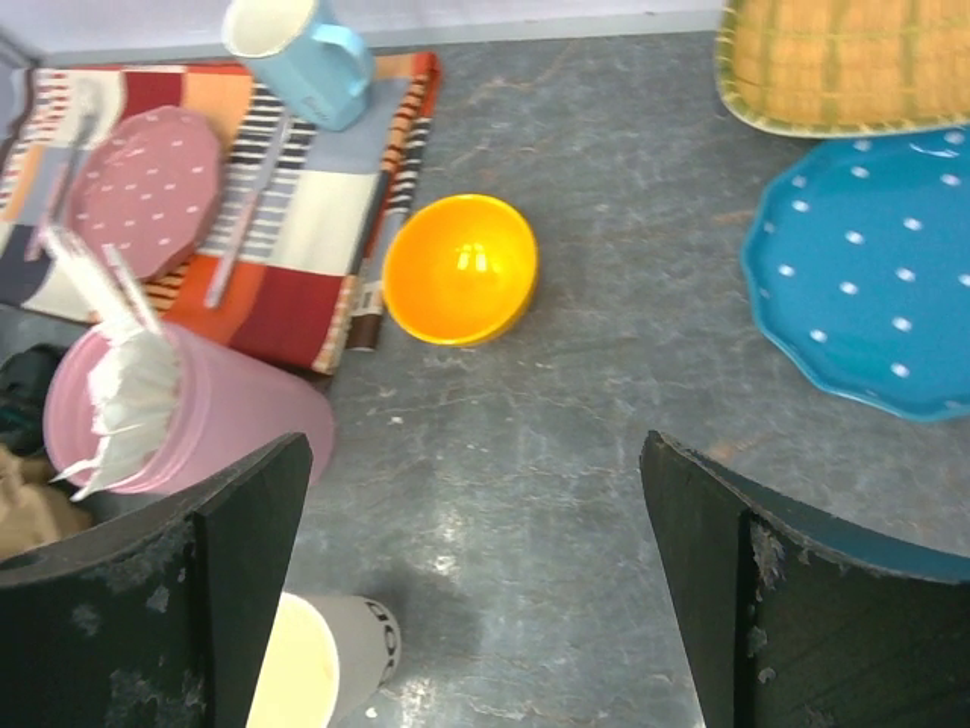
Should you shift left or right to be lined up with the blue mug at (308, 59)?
left
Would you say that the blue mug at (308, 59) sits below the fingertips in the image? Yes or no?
no
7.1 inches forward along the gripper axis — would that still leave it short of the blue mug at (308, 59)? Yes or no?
yes
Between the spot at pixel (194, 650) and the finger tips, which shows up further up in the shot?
the finger tips
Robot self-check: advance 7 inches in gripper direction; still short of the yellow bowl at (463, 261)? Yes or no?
yes
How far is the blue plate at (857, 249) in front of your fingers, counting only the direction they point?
8.7 inches
